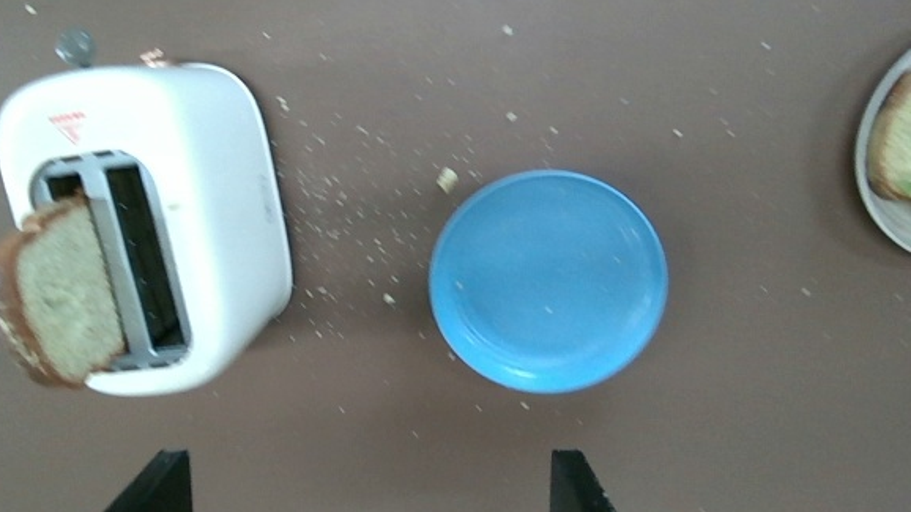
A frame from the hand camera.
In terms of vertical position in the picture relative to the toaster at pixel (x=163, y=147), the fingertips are further down.
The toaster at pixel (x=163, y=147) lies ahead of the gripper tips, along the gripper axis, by 222 mm.
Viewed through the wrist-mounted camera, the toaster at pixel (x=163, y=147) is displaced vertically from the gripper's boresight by 96 mm up.
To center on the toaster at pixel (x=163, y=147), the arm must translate left.
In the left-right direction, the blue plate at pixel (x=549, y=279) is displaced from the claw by 129 mm to the right.
